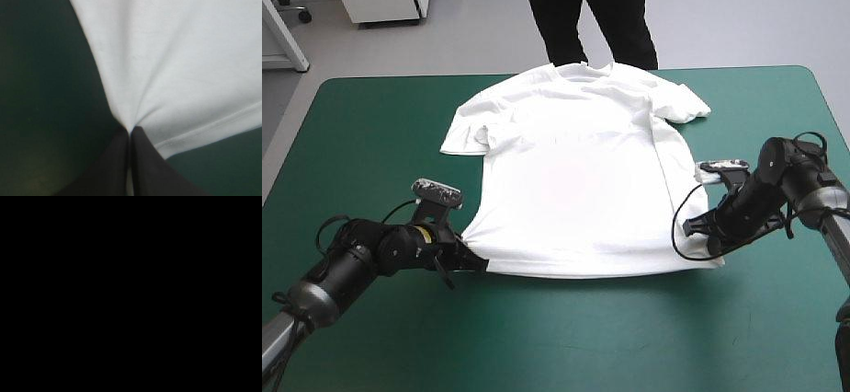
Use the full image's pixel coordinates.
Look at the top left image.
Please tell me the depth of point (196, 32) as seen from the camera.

212mm

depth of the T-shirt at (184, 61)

206mm

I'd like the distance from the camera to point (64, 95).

207mm

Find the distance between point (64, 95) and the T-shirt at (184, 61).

127mm

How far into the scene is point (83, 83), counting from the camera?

209mm

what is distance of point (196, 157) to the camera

195mm

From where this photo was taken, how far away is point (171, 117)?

192mm

